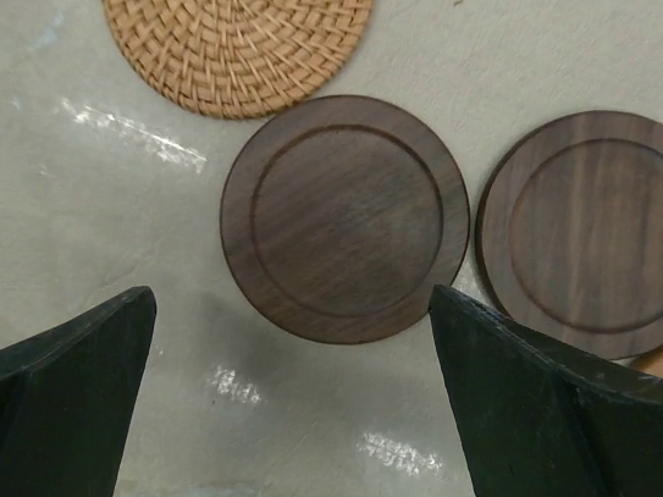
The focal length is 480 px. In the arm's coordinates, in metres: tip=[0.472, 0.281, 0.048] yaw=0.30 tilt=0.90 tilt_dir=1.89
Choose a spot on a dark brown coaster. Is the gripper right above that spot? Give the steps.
Dark brown coaster: pixel (343, 208)
Spot straight below the gripper: (293, 290)
Error right in the image ≈ 0.018 m
Error up in the image ≈ 0.030 m
Image right, in the arm's axes = (cos(yaw), sin(yaw)) = (cos(0.30), sin(0.30)) = (0.955, 0.296)
Image up, in the arm's axes = (-sin(yaw), cos(yaw)) = (-0.296, 0.955)
Move = error right * image right + error up * image up = 0.018 * (0.955, 0.296) + 0.030 * (-0.296, 0.955) = (0.008, 0.034) m
Target = tip + move = (0.472, 0.281) + (0.008, 0.034) = (0.480, 0.315) m
Length of the move = sqrt(0.008^2 + 0.034^2) = 0.035 m
Lined up (within 0.02 m)? 0.035 >= 0.02, so no
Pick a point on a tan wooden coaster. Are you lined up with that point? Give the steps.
Tan wooden coaster: pixel (235, 27)
Spot straight below the gripper: (293, 290)
Error right in the image ≈ -0.022 m
Error up in the image ≈ 0.096 m
Image right, in the arm's axes = (cos(yaw), sin(yaw)) = (cos(0.30), sin(0.30)) = (0.955, 0.296)
Image up, in the arm's axes = (-sin(yaw), cos(yaw)) = (-0.296, 0.955)
Move = error right * image right + error up * image up = -0.022 * (0.955, 0.296) + 0.096 * (-0.296, 0.955) = (-0.049, 0.085) m
Target = tip + move = (0.472, 0.281) + (-0.049, 0.085) = (0.423, 0.366) m
Length of the move = sqrt((-0.049)^2 + 0.085^2) = 0.098 m
Lined up (within 0.02 m)? 0.098 >= 0.02, so no
